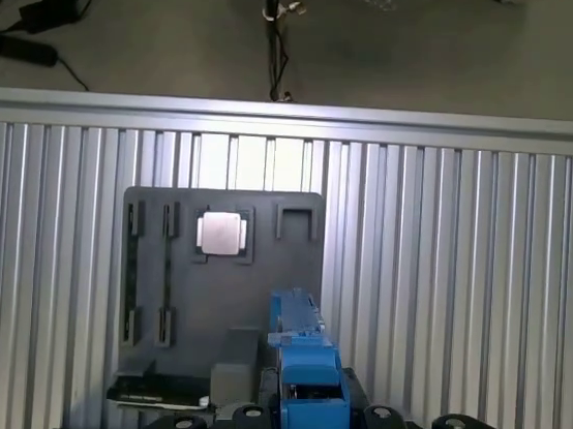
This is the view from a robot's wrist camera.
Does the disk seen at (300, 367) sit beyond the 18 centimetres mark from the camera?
no
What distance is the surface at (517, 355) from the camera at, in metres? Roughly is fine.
~0.43 metres
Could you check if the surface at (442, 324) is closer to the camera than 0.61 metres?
yes
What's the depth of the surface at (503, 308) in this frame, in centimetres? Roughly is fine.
~43 centimetres
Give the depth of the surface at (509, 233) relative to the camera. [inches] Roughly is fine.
~17 inches
